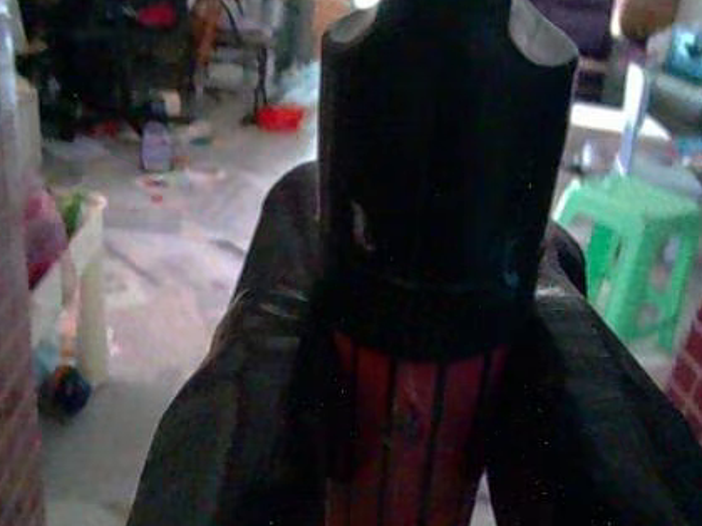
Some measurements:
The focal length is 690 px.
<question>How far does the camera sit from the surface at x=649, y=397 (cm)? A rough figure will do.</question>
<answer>6 cm.</answer>
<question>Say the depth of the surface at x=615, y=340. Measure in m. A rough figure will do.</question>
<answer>0.07 m.</answer>
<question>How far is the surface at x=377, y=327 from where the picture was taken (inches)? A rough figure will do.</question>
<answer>3 in.</answer>
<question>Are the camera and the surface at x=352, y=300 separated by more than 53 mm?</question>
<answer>Yes.</answer>
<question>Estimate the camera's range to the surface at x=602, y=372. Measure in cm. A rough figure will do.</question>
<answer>7 cm.</answer>
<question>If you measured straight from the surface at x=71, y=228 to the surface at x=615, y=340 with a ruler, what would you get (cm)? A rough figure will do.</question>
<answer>117 cm.</answer>
